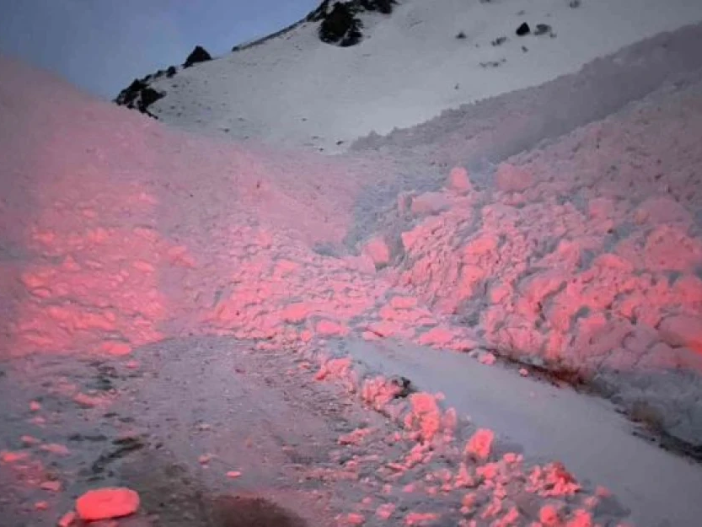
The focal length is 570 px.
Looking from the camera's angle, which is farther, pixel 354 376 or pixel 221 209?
pixel 221 209

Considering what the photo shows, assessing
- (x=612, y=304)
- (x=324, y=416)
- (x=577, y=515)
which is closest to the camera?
(x=577, y=515)

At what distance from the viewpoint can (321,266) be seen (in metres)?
7.33

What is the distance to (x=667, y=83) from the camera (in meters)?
10.0

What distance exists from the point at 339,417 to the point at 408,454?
70 cm

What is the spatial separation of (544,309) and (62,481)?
15.2 ft

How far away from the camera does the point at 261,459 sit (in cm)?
356

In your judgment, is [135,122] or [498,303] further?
[135,122]

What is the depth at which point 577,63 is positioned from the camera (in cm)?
2048

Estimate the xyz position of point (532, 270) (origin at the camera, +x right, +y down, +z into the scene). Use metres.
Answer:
(2.05, 0.08, 6.45)

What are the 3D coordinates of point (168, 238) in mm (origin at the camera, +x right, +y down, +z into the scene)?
(-2239, -309, 6994)

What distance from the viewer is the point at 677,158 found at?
7378 mm

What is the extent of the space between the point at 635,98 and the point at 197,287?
9320 millimetres

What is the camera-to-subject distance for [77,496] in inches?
115

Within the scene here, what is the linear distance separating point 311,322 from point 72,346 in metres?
2.22

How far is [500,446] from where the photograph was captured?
12.2 ft

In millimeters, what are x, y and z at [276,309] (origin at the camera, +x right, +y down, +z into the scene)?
(-792, 495, 6101)

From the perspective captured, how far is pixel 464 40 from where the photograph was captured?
83.1 ft

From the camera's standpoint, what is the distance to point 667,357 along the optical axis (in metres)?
4.96

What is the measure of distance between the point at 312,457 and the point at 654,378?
3135 millimetres

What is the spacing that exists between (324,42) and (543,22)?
10.2 m

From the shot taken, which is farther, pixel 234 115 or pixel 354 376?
pixel 234 115

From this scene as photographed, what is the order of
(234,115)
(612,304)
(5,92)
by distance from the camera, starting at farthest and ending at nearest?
1. (234,115)
2. (5,92)
3. (612,304)
